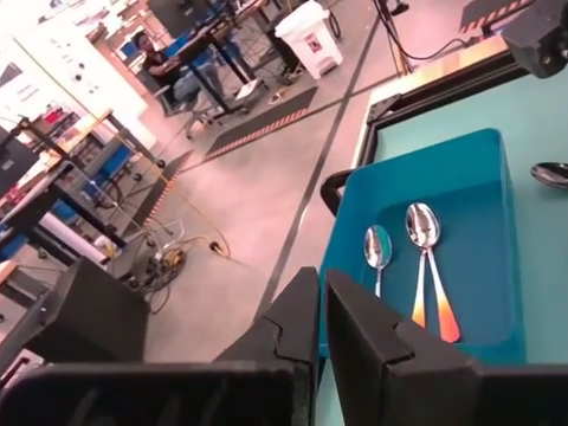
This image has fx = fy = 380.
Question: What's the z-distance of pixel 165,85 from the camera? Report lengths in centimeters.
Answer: 458.0cm

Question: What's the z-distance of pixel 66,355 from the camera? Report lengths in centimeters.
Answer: 198.0cm

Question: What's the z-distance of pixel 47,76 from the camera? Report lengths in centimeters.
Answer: 513.8cm

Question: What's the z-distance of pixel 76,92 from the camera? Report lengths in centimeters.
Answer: 537.0cm

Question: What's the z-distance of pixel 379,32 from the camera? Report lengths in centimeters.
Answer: 367.5cm

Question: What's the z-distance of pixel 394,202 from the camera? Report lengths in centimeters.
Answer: 51.5cm

